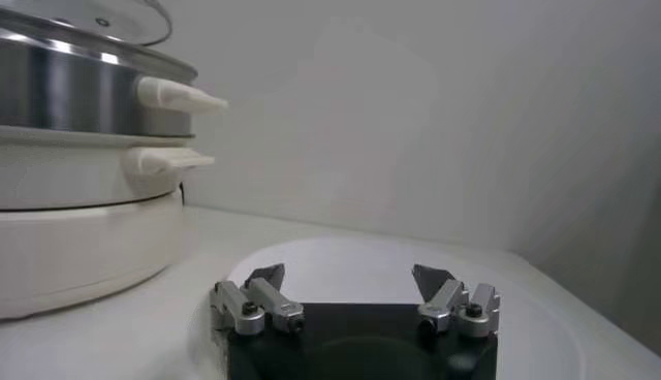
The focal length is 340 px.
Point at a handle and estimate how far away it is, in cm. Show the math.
Location: (163, 94)
Endpoints: (138, 89), (227, 104)
Span in the image = √((227 - 138)² + (104 - 89)²) = 90 px
Actual span ≈ 8.2 cm
Depth = focal length · actual span / span in the image = 340 · 8.2 / 90 = 31.0 cm
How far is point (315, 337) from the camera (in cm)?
13.7
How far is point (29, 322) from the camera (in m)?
0.261
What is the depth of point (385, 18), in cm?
58.2
